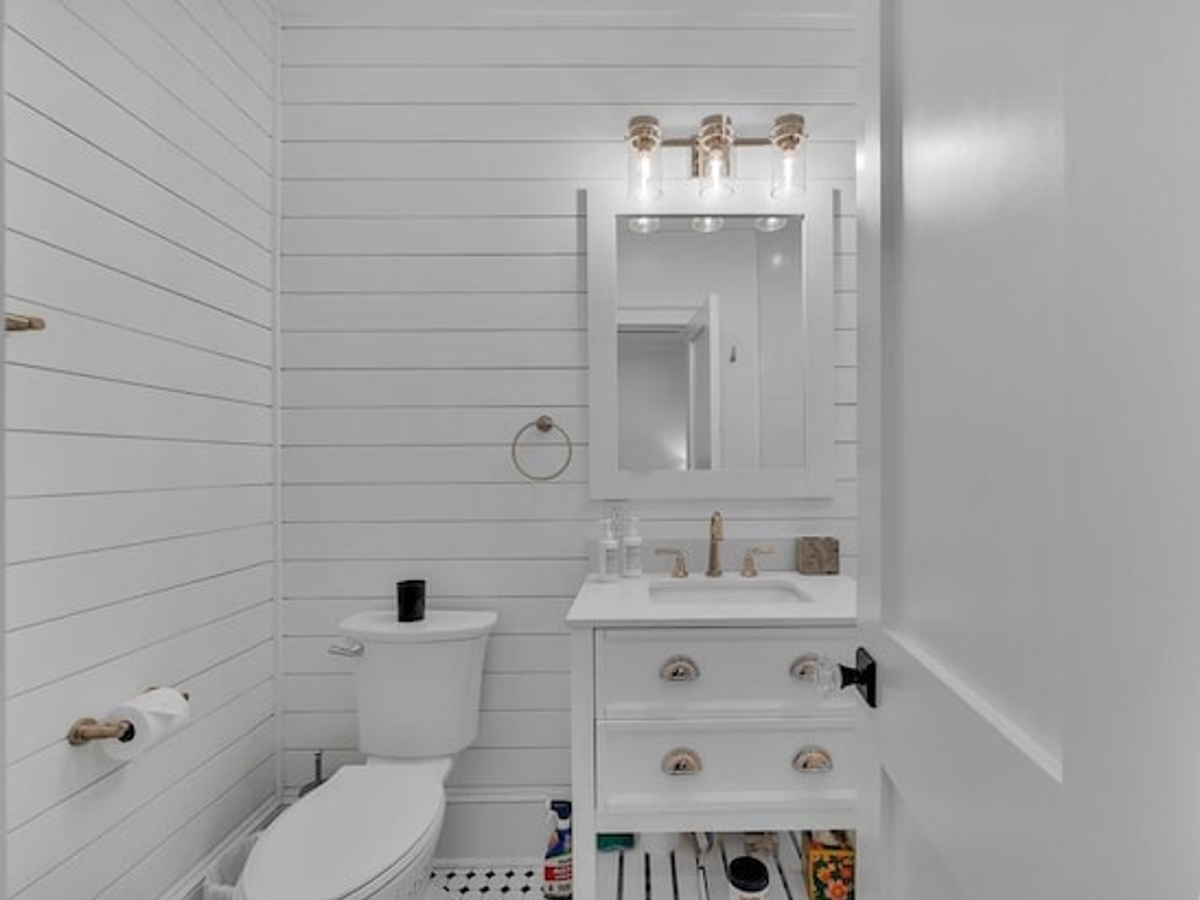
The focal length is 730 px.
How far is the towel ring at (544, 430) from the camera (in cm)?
209.6
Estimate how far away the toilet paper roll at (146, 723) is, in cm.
138.0
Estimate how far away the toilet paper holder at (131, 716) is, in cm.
133.7
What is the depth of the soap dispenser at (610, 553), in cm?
202.7
